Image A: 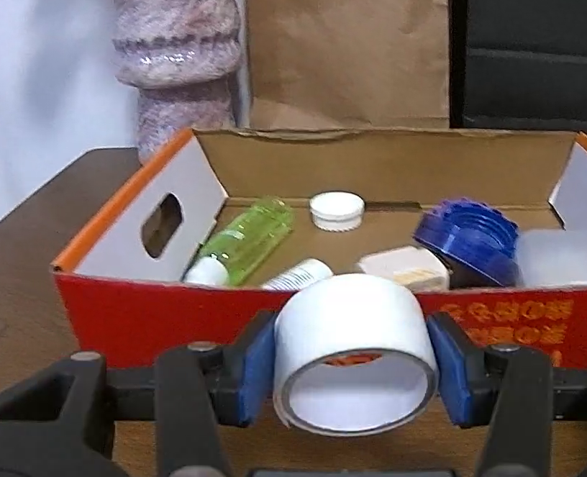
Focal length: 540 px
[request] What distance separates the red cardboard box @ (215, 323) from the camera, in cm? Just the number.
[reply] 23.6
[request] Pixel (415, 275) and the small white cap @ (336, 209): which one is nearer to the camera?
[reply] pixel (415, 275)
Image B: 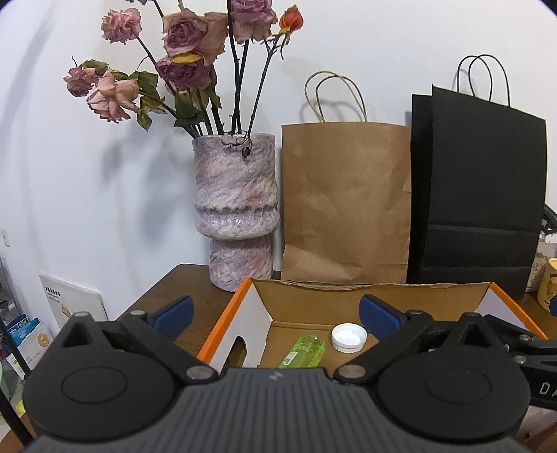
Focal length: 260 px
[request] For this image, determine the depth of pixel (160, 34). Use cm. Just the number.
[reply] 39.2
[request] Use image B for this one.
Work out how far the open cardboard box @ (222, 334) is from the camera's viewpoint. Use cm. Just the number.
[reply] 21.0
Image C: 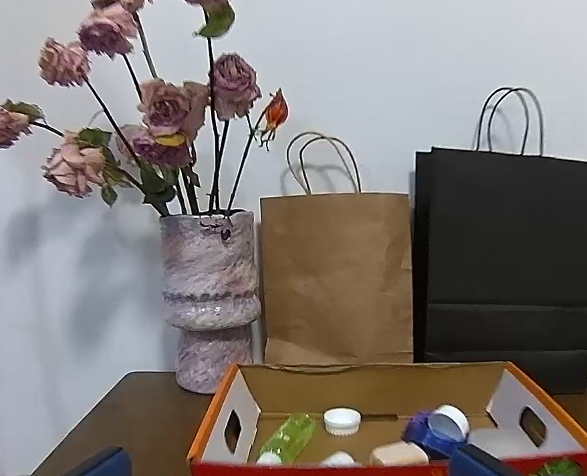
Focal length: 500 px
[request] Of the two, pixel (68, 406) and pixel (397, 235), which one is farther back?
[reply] pixel (68, 406)
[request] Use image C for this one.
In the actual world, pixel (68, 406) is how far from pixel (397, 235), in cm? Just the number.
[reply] 62.1
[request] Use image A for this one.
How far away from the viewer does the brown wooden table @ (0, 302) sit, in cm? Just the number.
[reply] 34.6
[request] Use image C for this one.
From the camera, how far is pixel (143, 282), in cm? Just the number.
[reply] 75.1
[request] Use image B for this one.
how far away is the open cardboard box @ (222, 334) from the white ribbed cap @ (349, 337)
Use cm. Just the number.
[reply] 14.6
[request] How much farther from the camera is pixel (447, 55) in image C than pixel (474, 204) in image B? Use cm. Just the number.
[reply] 39.7
